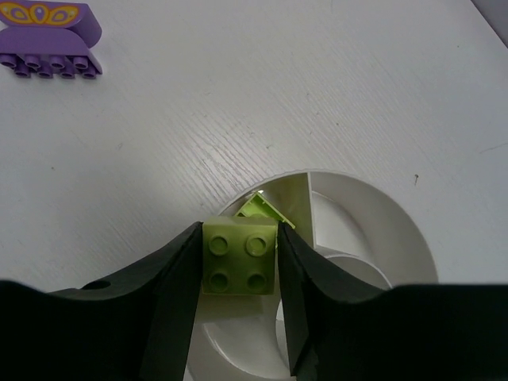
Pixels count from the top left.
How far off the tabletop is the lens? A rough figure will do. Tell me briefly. It's 257 millimetres up.
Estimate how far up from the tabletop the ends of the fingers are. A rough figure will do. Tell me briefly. The tips are 108 millimetres up.
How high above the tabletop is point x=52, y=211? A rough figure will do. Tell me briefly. It's 0 millimetres up.
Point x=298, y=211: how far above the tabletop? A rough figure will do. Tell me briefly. Its height is 84 millimetres.
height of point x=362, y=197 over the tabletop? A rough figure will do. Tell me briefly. It's 80 millimetres up.
